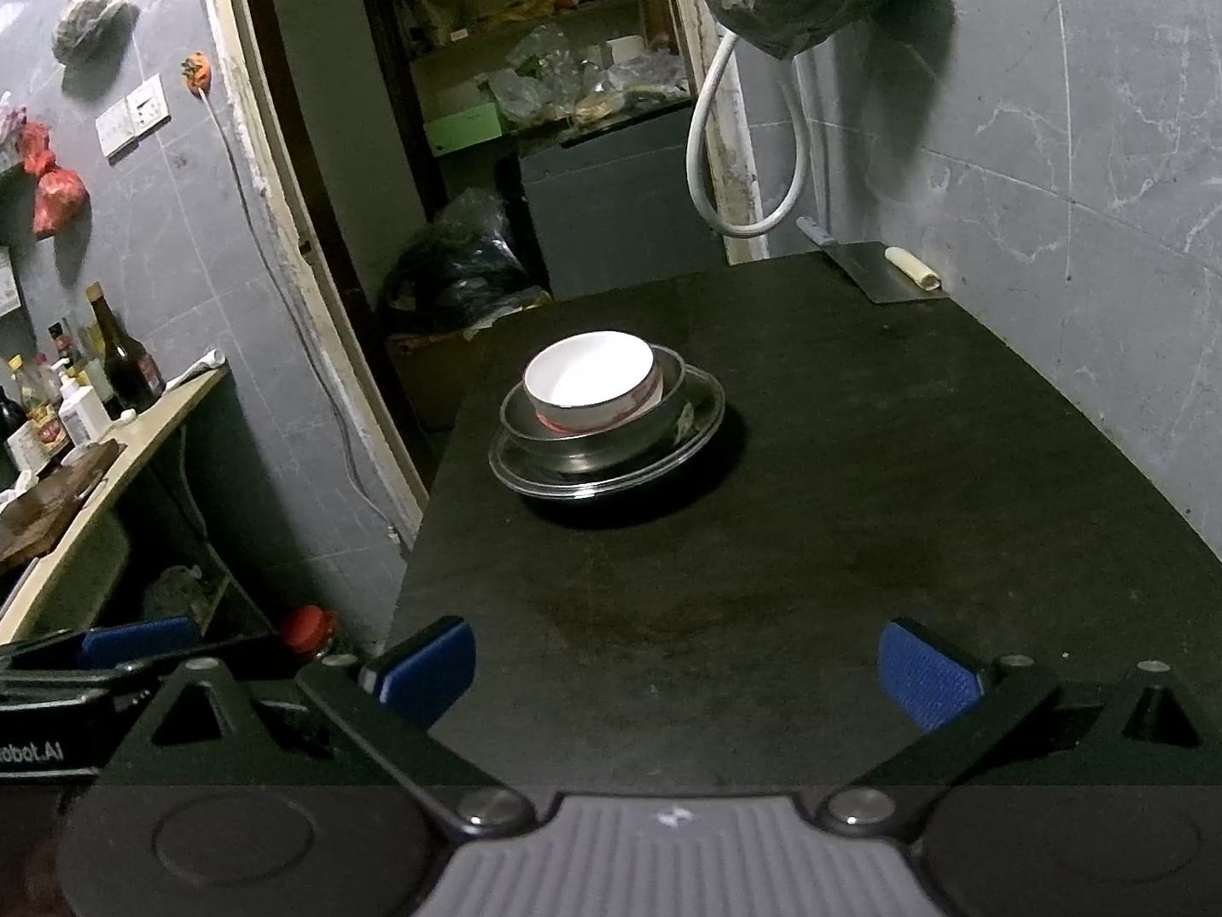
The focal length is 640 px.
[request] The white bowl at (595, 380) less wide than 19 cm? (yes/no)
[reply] Yes.
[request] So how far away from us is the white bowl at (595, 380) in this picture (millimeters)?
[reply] 405 mm.
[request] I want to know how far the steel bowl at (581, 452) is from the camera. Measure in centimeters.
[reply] 39.2 cm.
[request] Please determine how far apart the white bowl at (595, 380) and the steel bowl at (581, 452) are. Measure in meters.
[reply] 0.049 m.
